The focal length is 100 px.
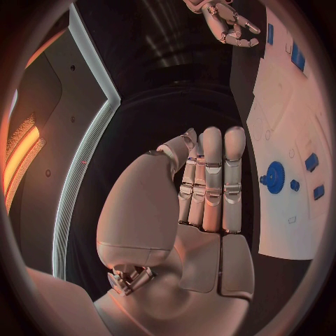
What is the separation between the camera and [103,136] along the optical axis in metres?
1.193

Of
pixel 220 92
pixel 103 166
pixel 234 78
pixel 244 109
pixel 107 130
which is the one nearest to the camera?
pixel 244 109

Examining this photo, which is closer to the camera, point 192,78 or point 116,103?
point 192,78

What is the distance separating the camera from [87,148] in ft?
3.443

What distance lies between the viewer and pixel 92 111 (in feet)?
3.489

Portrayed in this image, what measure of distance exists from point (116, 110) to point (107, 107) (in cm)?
17.7

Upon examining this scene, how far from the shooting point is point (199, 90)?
0.768 meters

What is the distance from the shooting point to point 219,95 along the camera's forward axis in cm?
65.6

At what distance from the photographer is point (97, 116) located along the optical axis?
1.129 m

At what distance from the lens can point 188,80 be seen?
3.126 feet

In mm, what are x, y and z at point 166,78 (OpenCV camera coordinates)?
(-28, -945, 1043)

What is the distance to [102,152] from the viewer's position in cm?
103.3

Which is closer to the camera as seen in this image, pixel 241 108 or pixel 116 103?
pixel 241 108

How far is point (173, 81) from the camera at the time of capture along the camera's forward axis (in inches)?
40.89

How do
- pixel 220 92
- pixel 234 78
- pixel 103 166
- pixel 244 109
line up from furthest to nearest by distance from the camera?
1. pixel 103 166
2. pixel 220 92
3. pixel 234 78
4. pixel 244 109

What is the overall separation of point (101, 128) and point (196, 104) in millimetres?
1396

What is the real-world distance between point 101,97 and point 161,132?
131.5 cm

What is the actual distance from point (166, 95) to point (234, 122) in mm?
724

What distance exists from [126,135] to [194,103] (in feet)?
2.365

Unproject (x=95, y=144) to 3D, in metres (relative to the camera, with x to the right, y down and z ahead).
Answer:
(-1.101, -0.283, 1.155)

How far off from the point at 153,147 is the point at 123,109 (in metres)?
1.002

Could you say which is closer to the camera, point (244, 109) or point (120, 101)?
point (244, 109)

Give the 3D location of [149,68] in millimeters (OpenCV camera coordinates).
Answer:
(-269, -1098, 1011)
